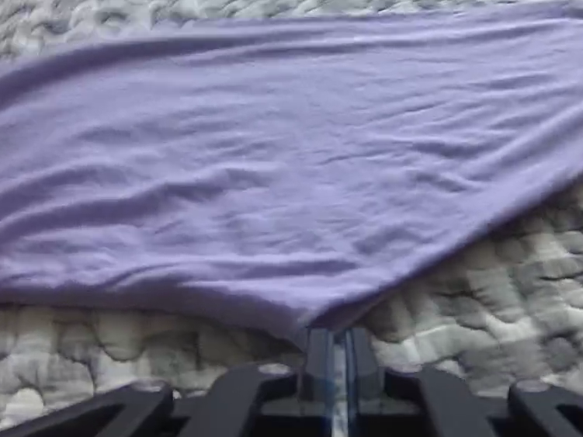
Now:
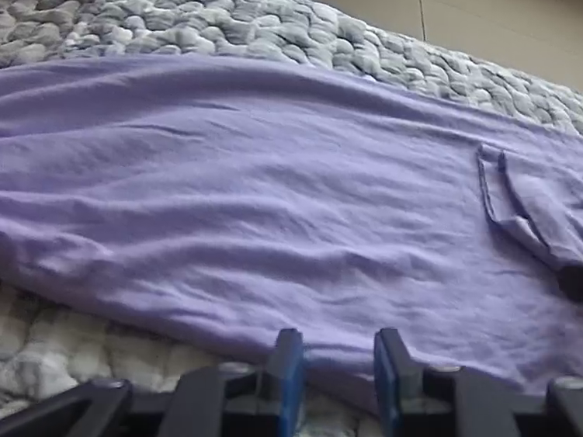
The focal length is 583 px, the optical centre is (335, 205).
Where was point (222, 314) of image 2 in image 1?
[51, 270]
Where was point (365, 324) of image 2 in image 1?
[188, 244]
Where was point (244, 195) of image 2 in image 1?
[65, 164]
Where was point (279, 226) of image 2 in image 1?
[97, 180]
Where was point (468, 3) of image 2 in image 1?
out of view
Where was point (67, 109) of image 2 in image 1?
out of view
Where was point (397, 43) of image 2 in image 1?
out of view
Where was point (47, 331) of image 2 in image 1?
out of view
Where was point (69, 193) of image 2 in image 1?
out of view
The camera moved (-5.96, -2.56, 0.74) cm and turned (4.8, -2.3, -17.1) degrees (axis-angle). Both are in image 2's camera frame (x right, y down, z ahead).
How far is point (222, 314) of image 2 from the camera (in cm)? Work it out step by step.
Match in image 1: (51, 270)
Lens distortion: too large to triangulate
Estimated depth: about 17.8 cm
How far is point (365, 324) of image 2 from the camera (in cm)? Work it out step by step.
Match in image 1: (188, 244)
Lens distortion: small
Corrected for the turn = (188, 244) rotated by (-4.8, 2.3, 17.1) degrees = (199, 251)
Shift in x = 199 - 365 = -166 px
Pixels from centre = 199 - 335 = -136 px
Depth = (focal length * move right - pixels from centre * move ahead) / shift = (583 * (-5.96) - (-136) * 0.74) / (-166) = (-3474.68 - (-100.64)) / (-166) = -3374.04 / (-166) = 20.3 cm
